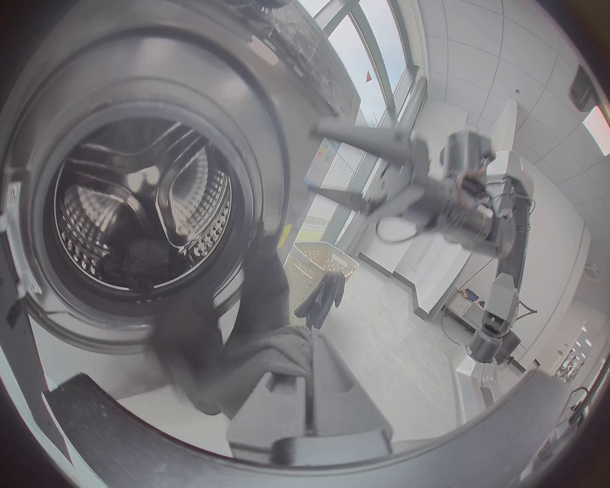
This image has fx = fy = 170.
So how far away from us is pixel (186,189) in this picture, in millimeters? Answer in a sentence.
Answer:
Pixel (186,189) sits 408 millimeters from the camera.
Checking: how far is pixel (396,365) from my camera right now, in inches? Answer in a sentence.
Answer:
Pixel (396,365) appears at a camera distance of 28.8 inches.
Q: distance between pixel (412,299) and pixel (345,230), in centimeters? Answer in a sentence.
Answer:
Pixel (412,299) and pixel (345,230) sit about 128.2 centimeters from each other.
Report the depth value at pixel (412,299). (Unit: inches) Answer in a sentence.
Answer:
In this image, the depth of pixel (412,299) is roughly 72.0 inches.
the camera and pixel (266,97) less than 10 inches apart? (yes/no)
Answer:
yes
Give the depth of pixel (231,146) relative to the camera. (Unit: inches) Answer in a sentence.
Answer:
Pixel (231,146) appears at a camera distance of 7.0 inches.
